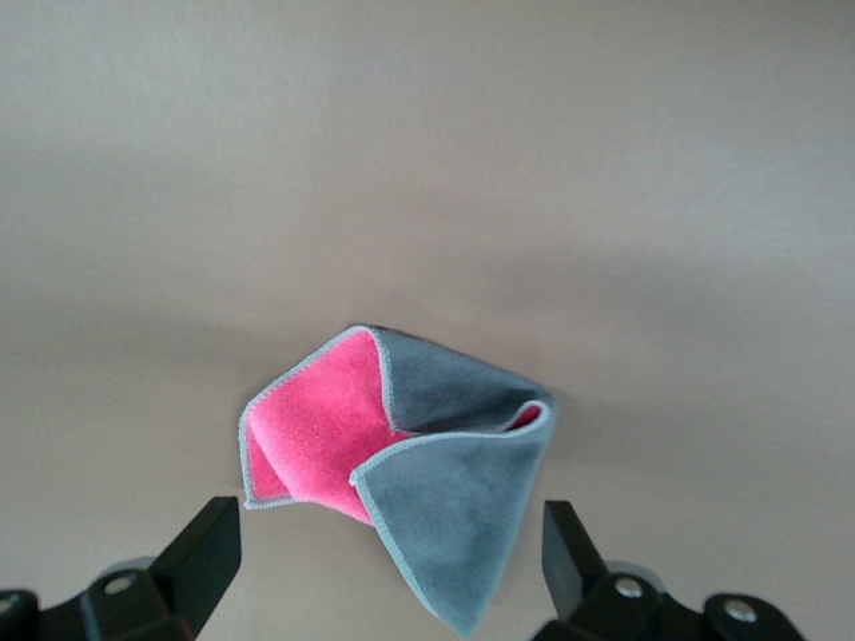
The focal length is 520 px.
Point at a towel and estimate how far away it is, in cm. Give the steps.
Position in the image: (393, 430)
Opposite edges: (245, 410), (521, 517)
Span in pixels = sqrt((521 - 245)**2 + (517 - 410)**2) = 296 px
True span ~ 17.9 cm
Depth = focal length * true span / span in pixels = 520 * 17.9 / 296 = 31.4 cm
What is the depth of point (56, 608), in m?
0.106
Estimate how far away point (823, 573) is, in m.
0.345
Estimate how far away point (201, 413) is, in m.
0.314
